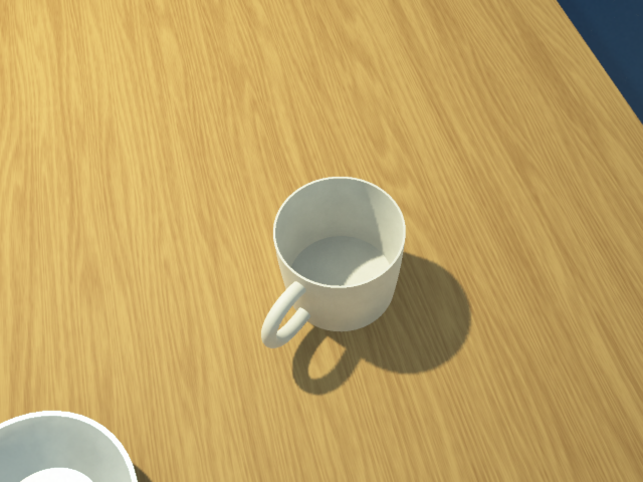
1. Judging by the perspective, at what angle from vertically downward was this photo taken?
Around 32°.
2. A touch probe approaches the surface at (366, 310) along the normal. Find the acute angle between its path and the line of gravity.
Around 87°.
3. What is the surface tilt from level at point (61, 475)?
Around 0°.
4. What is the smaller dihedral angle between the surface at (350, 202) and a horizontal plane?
Around 88°.
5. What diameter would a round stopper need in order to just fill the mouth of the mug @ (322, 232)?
Around 8.3 centimeters.
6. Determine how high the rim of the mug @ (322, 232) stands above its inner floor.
Around 6.9 centimeters.
